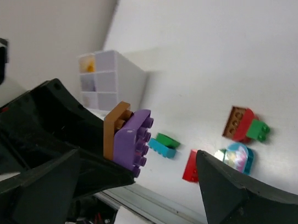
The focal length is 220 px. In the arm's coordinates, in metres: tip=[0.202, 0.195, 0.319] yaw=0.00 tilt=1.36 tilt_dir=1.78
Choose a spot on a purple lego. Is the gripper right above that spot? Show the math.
Purple lego: at (135, 142)
Spot straight below the gripper: (267, 193)
Gap right in the image ≈ -0.015 m
Gap up in the image ≈ 0.017 m
Image right, in the arm's axes = (cos(yaw), sin(yaw)) = (cos(0.00), sin(0.00)) = (1.000, 0.000)
Image up, in the arm's axes = (-sin(yaw), cos(yaw)) = (0.000, 1.000)
Move = gap right · image right + gap up · image up = -0.015 · (1.000, 0.000) + 0.017 · (0.000, 1.000) = (-0.015, 0.017) m
Goal = tip + move = (0.202, 0.195) + (-0.015, 0.017) = (0.187, 0.212) m
Length of the move = √((-0.015)² + 0.017²) = 0.023 m
Lined up (within 0.02 m)? 0.023 ≥ 0.02, so no
